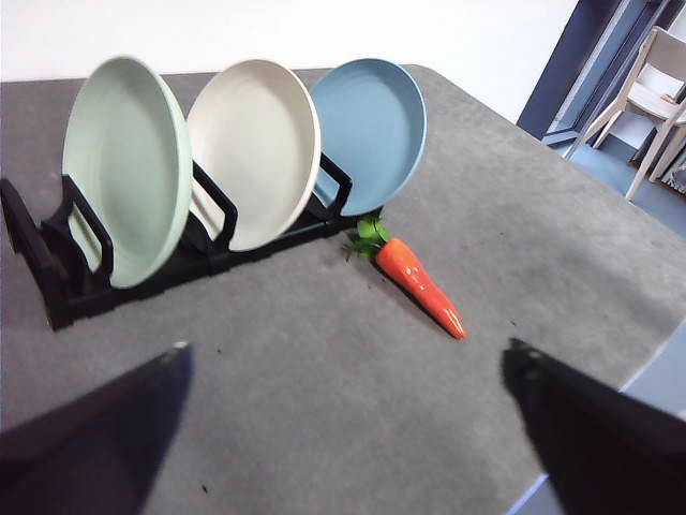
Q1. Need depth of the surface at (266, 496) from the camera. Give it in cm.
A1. 37.0 centimeters from the camera.

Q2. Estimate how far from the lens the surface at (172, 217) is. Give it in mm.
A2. 384 millimeters, roughly.

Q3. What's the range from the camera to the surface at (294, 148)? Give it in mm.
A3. I'd estimate 500 millimeters.

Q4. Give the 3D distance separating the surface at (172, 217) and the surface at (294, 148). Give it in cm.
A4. Just about 16.3 centimeters.

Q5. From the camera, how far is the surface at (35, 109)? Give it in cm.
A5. 63.8 centimeters, roughly.

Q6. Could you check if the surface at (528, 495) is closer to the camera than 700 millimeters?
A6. yes

